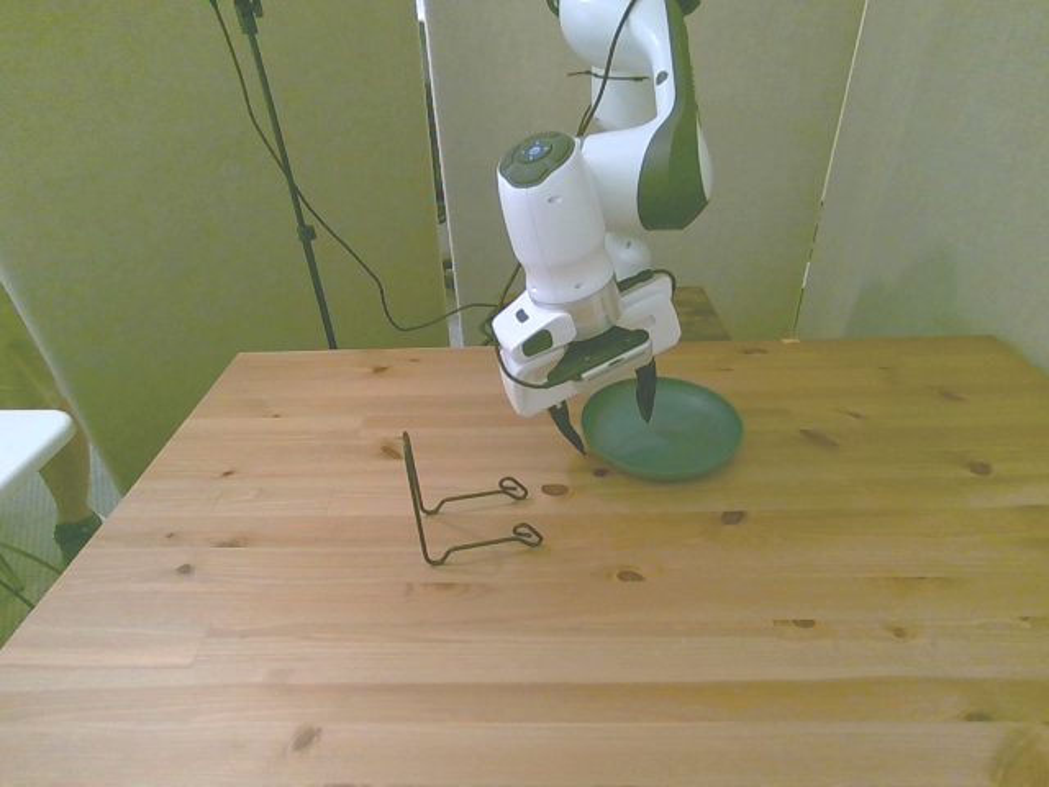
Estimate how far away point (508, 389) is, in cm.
65.6
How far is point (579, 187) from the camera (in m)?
0.544
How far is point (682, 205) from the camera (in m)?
0.585
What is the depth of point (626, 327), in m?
0.668
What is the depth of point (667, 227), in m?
0.606
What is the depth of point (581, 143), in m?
0.613
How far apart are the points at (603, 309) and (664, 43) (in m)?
0.272
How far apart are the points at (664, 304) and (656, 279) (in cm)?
2.7
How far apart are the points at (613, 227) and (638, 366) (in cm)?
16.1
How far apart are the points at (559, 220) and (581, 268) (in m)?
0.053
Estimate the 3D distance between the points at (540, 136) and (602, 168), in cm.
7.0
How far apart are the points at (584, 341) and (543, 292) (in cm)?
7.3
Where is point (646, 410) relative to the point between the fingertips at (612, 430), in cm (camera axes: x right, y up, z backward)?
3.9, 2.4, 1.3
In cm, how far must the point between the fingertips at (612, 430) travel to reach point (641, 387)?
6.8
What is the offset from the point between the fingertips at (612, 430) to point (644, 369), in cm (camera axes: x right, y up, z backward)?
3.0, 7.1, 4.9
